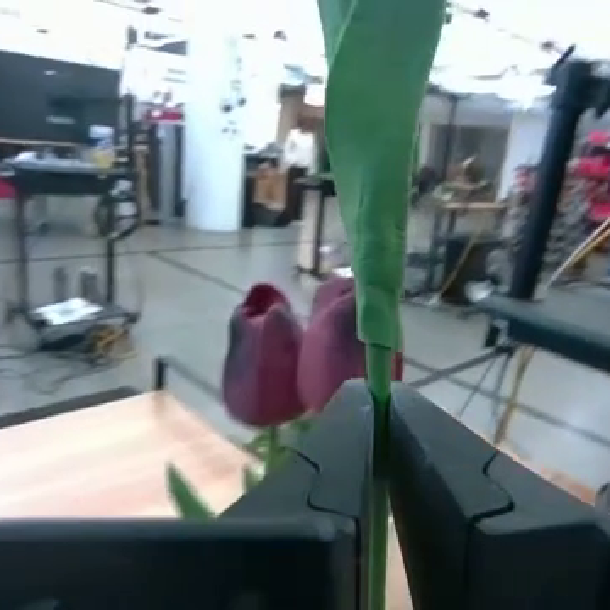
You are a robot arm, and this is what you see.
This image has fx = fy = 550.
depth of the dark red tulip at x=265, y=405
approx. 18.0 cm

How much does the dark red tulip at x=265, y=405 measure along its longest side?
approx. 4.8 cm

For a two-finger grasp, how wide is the dark red tulip at x=265, y=405?
approx. 2.5 cm

